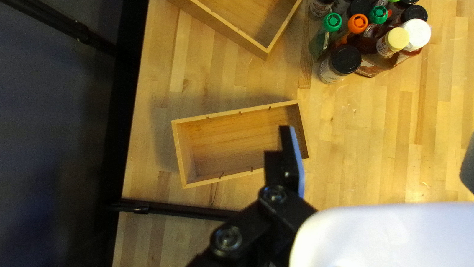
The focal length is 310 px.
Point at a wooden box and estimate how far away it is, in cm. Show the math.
Location: (223, 140)
Edges: (176, 154), (303, 131)
Size in pixels = √((303 − 176)² + (154 − 131)²) = 129 px
True size ≈ 26.1 cm
Distance from the camera = focal length × true size / size in pixels = 310 × 26.1 / 129 = 62.7 cm
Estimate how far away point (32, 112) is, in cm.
59.7
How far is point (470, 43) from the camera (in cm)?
69.2
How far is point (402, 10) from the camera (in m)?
0.604
